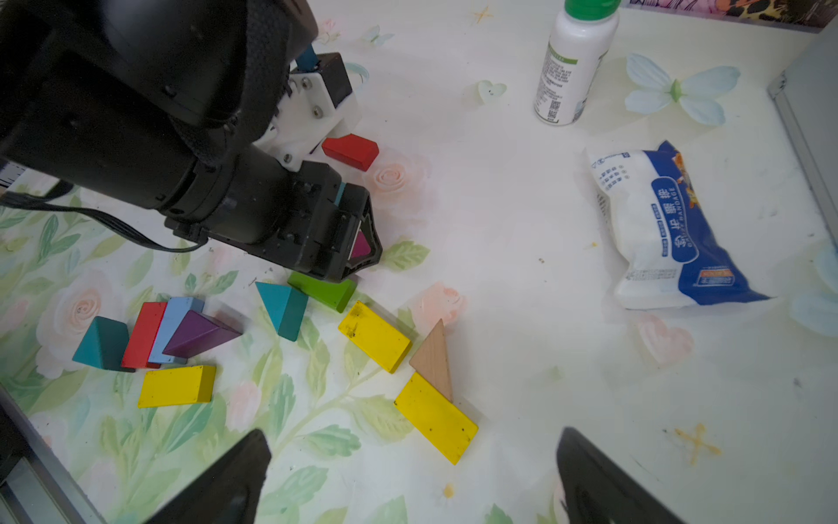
Taken left-right from the claw, the yellow block is located 1.6cm right.
The tan triangle is located 12.4cm from the end effector's fingertips.
Along the tool axis, the yellow block sits beyond the tool tip by 8.7cm.
